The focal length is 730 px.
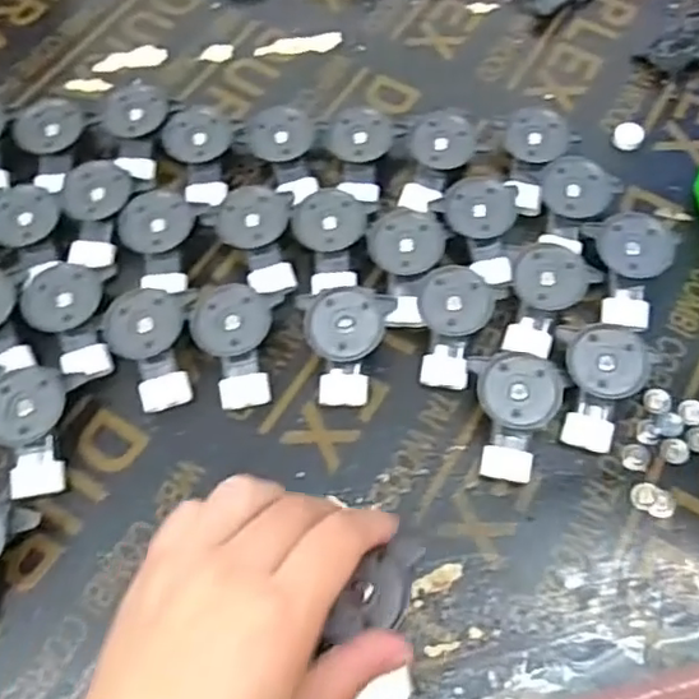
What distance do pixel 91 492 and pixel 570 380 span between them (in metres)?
0.266

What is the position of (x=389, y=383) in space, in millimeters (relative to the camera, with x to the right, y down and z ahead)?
(24, 19, 420)

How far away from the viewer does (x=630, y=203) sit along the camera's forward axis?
45.8 cm

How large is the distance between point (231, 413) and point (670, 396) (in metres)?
0.247

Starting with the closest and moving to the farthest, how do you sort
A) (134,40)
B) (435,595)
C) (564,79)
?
(435,595) → (564,79) → (134,40)

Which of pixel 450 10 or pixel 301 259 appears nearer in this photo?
pixel 301 259

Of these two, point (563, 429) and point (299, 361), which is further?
point (299, 361)

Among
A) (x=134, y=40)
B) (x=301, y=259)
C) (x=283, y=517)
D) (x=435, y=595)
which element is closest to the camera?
(x=283, y=517)

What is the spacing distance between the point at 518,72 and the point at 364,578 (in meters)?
0.374

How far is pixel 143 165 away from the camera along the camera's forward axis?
19.14 inches

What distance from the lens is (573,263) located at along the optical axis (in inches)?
16.16

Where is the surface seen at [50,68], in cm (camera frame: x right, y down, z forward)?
(-21.7, -20.6, 54.3)

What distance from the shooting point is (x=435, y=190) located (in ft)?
1.501

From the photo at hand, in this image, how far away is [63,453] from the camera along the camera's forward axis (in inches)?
16.17

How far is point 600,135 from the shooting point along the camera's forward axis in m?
0.482

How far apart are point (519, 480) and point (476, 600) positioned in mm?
65

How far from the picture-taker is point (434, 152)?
0.457 metres

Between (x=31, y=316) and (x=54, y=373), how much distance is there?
0.036 meters

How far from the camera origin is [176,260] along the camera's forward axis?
1.480 ft

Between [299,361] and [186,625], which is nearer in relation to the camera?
[186,625]

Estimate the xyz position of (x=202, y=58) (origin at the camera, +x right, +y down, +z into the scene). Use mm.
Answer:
(-108, -215, 538)

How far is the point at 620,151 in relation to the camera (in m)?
0.476
